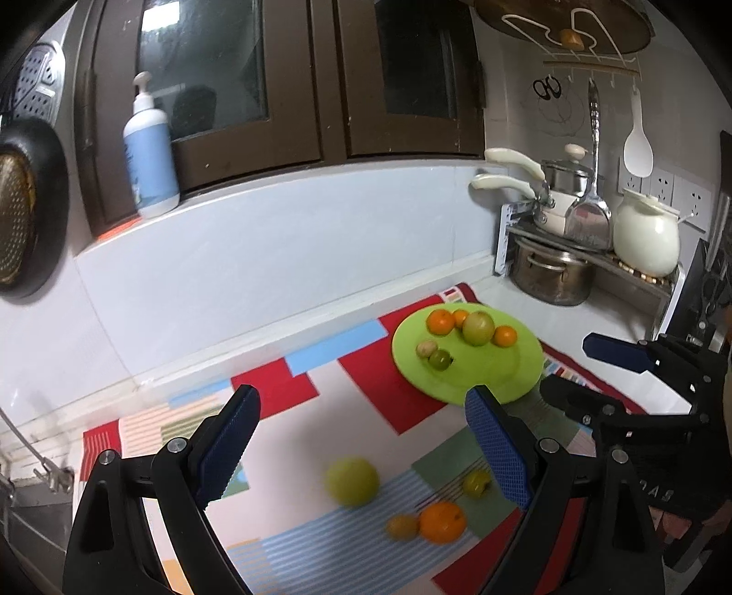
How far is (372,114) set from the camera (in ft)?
1.242

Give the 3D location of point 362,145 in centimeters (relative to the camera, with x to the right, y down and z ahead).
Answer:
(-0.2, -26.5, 39.8)

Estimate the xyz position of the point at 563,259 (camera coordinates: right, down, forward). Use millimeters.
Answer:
(362, -92, 407)

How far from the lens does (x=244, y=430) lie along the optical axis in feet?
0.296

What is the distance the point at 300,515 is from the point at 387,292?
1.150 ft

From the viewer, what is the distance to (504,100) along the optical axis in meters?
0.424

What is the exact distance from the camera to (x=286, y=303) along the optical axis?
1.261 feet

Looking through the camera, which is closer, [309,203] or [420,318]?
[309,203]

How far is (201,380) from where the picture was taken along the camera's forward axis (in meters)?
0.340

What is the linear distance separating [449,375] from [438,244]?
0.816ft

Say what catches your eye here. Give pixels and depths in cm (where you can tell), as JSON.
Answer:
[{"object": "lime-green plate", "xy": [490, 375], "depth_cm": 33.8}, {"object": "white jar", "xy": [645, 238]}, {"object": "small yellowish fruit", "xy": [403, 527], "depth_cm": 17.9}, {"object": "big green fruit", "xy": [352, 481], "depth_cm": 20.6}, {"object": "small green fruit", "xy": [477, 484], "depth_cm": 20.1}]

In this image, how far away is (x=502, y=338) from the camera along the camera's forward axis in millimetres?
370

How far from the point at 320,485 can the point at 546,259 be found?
507 millimetres

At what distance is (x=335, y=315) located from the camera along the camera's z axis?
421 millimetres

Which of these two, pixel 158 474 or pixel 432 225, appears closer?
pixel 158 474

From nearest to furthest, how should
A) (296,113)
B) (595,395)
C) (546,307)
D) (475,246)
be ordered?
1. (595,395)
2. (296,113)
3. (546,307)
4. (475,246)

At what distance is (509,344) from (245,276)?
1.233 feet

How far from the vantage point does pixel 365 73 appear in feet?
1.098
